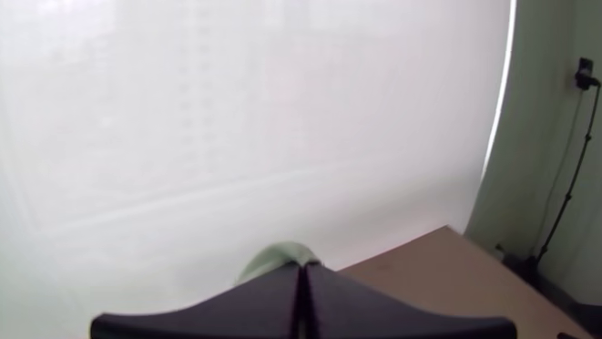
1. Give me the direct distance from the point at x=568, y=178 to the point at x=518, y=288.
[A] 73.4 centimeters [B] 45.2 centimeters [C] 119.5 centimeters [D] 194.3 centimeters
[C]
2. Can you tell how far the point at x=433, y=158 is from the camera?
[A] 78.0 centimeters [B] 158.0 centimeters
[A]
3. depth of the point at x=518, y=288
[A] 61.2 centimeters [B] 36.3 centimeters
[A]
